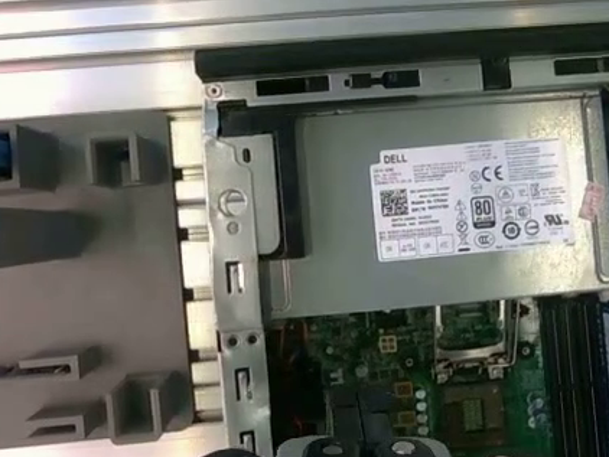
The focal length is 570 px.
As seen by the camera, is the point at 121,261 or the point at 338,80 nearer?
the point at 338,80

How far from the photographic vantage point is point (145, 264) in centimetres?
37.3

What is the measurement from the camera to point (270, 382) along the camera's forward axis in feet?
0.688

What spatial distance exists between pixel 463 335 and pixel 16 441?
29.1 centimetres

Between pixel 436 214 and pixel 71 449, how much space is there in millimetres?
298

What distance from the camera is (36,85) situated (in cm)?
37.8

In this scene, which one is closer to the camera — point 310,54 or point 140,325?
point 310,54

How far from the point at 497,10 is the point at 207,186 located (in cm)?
27.0

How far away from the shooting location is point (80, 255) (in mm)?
372

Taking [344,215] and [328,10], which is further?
[328,10]

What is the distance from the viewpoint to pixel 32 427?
1.155 feet

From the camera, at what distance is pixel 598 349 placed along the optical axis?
351 mm

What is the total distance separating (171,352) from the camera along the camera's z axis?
37.4 centimetres

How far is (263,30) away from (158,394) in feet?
0.778

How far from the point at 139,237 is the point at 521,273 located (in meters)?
0.245

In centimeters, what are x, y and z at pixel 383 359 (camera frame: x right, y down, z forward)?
(4.9, 8.2, 36.1)

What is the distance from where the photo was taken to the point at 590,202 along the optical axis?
8.59 inches

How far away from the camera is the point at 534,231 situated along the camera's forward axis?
0.219m

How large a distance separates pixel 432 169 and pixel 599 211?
6.8cm

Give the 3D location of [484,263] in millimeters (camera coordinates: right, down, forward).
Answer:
(69, 13, 219)

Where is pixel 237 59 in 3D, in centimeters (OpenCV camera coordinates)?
(-2.4, -6.1, 20.4)
